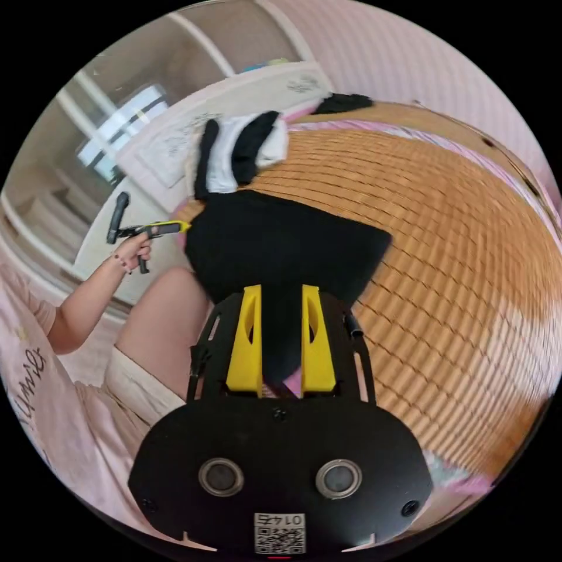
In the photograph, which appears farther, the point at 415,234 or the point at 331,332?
the point at 415,234

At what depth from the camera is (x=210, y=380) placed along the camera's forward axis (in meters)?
0.060

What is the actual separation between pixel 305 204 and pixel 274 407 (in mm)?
449

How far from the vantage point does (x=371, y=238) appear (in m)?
0.275

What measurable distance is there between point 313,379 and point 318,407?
1.6 cm

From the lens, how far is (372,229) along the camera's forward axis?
283 mm

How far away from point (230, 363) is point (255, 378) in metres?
0.014

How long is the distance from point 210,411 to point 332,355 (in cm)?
5.5

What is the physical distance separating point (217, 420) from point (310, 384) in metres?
0.038

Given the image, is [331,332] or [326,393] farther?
[331,332]

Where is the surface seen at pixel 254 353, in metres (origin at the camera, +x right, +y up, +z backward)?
(-0.013, -0.030, -0.072)

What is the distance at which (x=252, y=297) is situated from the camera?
104 millimetres

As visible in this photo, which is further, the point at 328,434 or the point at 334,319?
the point at 334,319

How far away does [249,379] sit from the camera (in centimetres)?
6.1

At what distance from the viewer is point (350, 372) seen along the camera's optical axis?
0.205ft

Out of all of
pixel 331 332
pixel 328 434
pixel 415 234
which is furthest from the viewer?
pixel 415 234

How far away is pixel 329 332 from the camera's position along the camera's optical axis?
0.081m

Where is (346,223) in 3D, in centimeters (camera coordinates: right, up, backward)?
(13.1, 13.2, -30.9)

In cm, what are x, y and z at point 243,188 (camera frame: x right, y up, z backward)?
(-15.4, 39.2, -57.3)

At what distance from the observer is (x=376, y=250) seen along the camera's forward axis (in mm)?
266

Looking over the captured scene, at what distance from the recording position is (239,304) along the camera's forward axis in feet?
0.325

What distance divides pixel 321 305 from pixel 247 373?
57 millimetres

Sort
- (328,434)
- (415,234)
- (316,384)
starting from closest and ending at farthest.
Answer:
(328,434)
(316,384)
(415,234)
